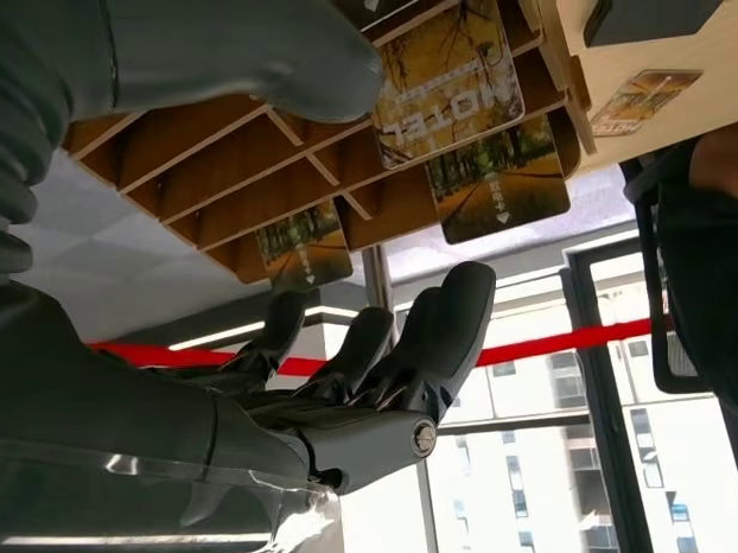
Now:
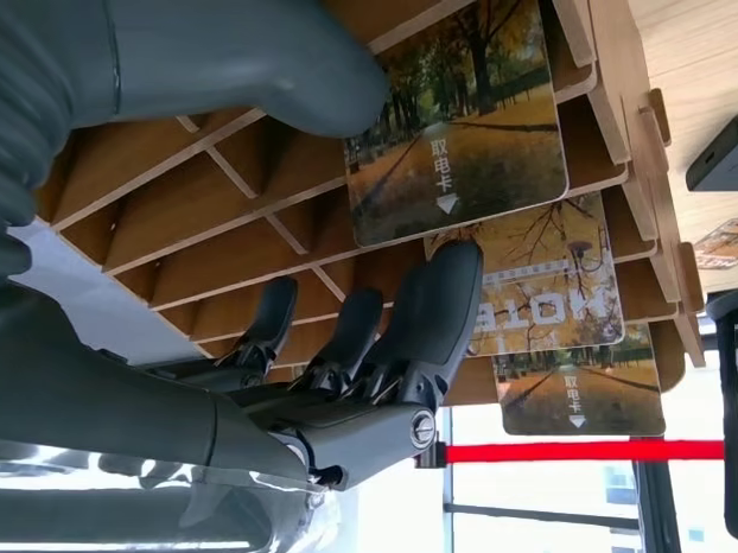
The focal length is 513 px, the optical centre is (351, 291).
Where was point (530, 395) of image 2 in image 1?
[464, 207]
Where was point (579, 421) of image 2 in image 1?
[505, 218]
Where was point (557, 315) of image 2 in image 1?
[472, 108]
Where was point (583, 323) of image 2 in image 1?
[493, 109]
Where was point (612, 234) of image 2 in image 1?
[508, 30]
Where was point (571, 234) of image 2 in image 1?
[476, 38]
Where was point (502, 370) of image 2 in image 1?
[439, 192]
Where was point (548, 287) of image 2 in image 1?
[463, 87]
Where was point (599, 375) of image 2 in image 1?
[516, 175]
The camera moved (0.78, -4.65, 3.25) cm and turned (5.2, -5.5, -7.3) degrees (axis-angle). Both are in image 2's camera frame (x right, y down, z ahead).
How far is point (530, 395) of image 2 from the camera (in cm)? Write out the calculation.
Match in image 1: (464, 207)
Lens distortion: small
Without the rotation = (464, 207) rotated by (-5.2, 5.5, 7.3) degrees = (523, 271)
Disparity in y = 271 - 395 = -124 px
Pixels from centre = 271 - 291 = -20 px
Depth = (focal length * move down - pixels from centre * move ahead) / disparity = (513 * (-4.65) - (-20) * 3.25) / (-124) = (-2385.45 - (-65)) / (-124) = -2320.45 / (-124) = 18.7 cm
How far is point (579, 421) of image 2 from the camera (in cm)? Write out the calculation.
Match in image 1: (505, 218)
Lens distortion: small
Without the rotation = (505, 218) rotated by (-5.2, 5.5, 7.3) degrees = (564, 287)
Disparity in y = 287 - 421 = -134 px
Pixels from centre = 287 - 291 = -4 px
Depth = (focal length * move down - pixels from centre * move ahead) / disparity = (513 * (-4.65) - (-4) * 3.25) / (-134) = (-2385.45 - (-13)) / (-134) = -2372.45 / (-134) = 17.7 cm
